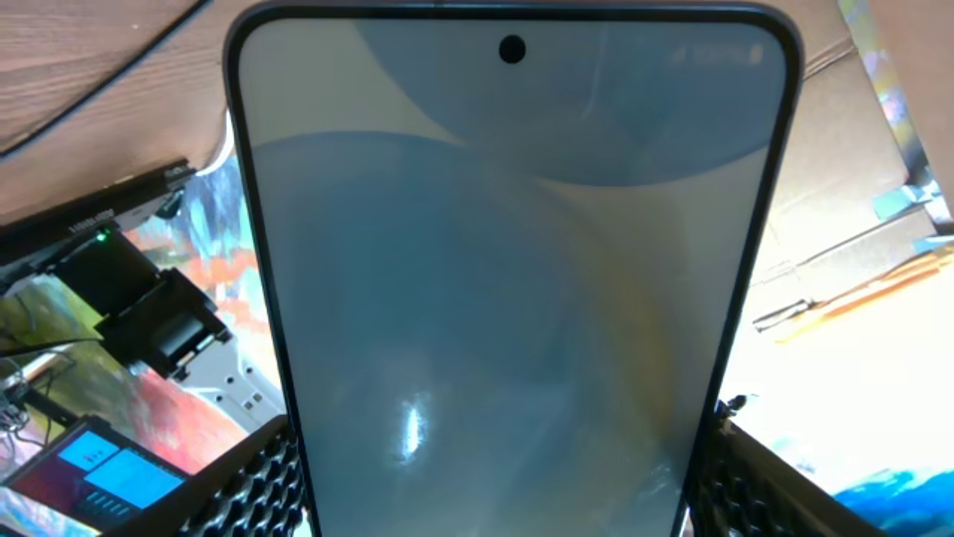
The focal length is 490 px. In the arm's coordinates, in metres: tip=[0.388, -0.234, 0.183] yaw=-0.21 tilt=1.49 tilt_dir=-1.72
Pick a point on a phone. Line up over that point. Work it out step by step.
Phone: at (509, 157)
Going straight down, the gripper lands at: (473, 440)
Error right in the image ≈ 0.038 m
Error up in the image ≈ 0.008 m
Image right, in the arm's axes = (cos(yaw), sin(yaw)) = (cos(-0.21), sin(-0.21)) = (0.978, -0.208)
Image up, in the arm's axes = (-sin(yaw), cos(yaw)) = (0.208, 0.978)
Move = error right * image right + error up * image up = 0.038 * (0.978, -0.208) + 0.008 * (0.208, 0.978) = (0.039, 0.000) m
New position = tip + move = (0.388, -0.234) + (0.039, 0.000) = (0.427, -0.234) m
Distance to move = sqrt(0.039^2 + 0.000^2) = 0.039 m
Already lined up (within 0.02 m)? 0.039 >= 0.02, so no
